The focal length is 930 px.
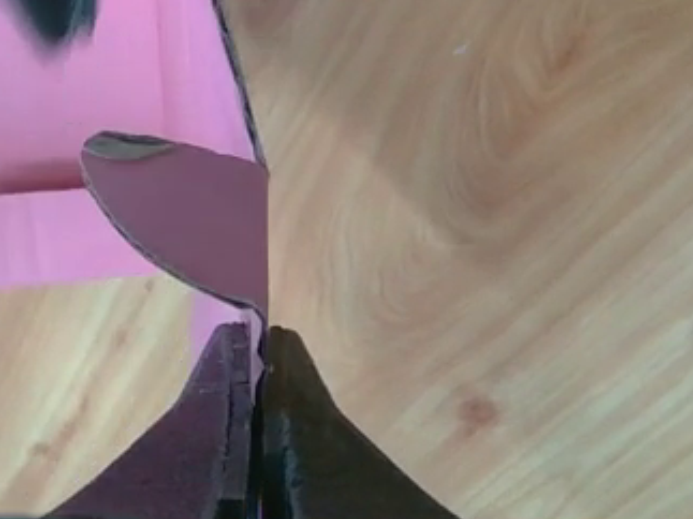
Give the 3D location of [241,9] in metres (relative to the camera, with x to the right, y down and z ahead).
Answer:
(-0.039, -0.091, 0.334)

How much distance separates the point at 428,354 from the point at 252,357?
21.5cm

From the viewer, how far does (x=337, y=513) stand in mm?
78

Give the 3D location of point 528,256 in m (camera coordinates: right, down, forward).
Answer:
(0.057, -0.001, 0.302)

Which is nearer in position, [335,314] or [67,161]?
[67,161]

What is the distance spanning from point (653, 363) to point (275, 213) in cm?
14.4

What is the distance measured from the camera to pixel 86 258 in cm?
23.4

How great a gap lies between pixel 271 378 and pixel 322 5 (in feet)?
0.73

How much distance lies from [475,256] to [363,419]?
87mm

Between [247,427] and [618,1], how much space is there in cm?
20.4

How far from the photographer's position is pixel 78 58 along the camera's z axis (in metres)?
0.20

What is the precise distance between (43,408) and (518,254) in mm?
291

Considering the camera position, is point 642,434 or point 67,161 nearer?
point 67,161

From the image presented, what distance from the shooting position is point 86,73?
0.669ft

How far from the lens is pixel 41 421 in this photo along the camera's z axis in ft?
1.60

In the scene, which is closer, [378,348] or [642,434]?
[642,434]

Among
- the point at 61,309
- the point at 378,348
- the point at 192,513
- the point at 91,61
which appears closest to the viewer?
the point at 192,513

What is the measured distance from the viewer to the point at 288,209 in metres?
0.35

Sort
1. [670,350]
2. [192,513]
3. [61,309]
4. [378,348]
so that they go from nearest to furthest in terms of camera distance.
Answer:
[192,513] → [670,350] → [378,348] → [61,309]

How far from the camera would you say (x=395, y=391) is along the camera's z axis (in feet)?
1.14

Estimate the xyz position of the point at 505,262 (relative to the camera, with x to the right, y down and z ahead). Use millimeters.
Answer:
(51, 1, 308)

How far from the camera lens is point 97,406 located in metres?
0.46

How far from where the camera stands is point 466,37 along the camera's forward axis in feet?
0.95
